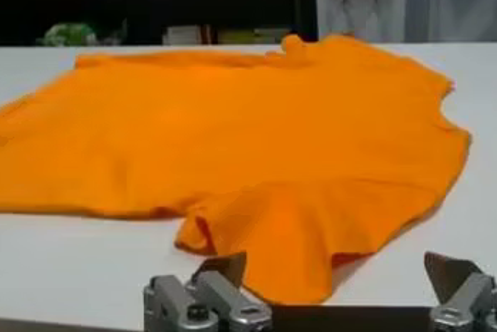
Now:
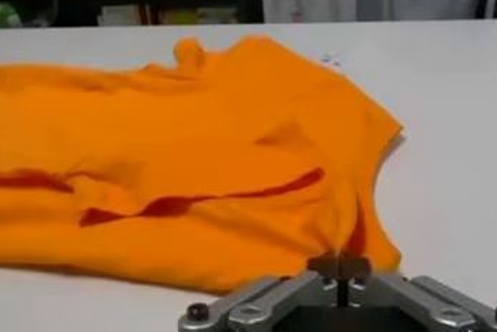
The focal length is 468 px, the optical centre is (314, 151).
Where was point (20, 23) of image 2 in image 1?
[96, 41]
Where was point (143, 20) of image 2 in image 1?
[203, 40]
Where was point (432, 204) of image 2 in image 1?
out of view
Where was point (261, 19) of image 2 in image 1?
[315, 38]
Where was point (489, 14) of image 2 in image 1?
out of view
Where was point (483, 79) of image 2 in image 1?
out of view
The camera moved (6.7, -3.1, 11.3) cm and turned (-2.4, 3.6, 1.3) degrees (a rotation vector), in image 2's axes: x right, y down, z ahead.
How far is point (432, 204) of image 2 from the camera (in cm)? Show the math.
In image 1: out of view, so can't triangulate
Depth by eye ≈ 28.9 cm
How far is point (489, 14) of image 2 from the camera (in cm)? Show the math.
In image 1: out of view, so can't triangulate
Depth by eye ≈ 149.6 cm
